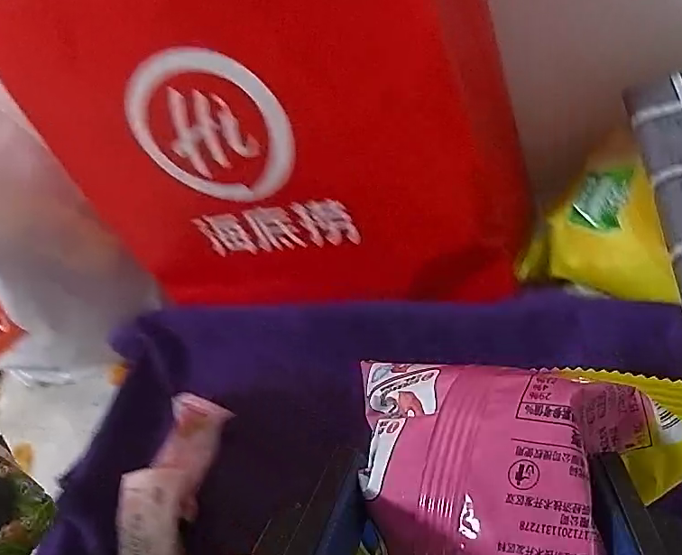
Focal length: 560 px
Input: Where along the depth axis is the yellow packet at pixel (673, 422), counting from the camera?
Output: 114mm
Input: From the camera's point of view, how much farther is the yellow bag at pixel (611, 224) than the pink snack packet at pixel (493, 521)?
Output: 157mm
Input: Please give distance of the yellow packet at pixel (673, 422) from the yellow bag at pixel (611, 224).
Output: 155mm
Input: Who is nearer to the camera, the surface at (629, 133) or the surface at (383, 458)?
Output: The surface at (383, 458)
Input: Which is nearer in depth, the surface at (139, 261) or the surface at (124, 115)?
Output: The surface at (124, 115)
Input: Estimate the camera's range to the surface at (4, 272).
Output: 317mm
Input: How far off is the surface at (135, 489) from the pink snack packet at pixel (493, 521)?
Output: 253mm
Input: Estimate the distance between the camera and the surface at (135, 489).
Output: 283mm
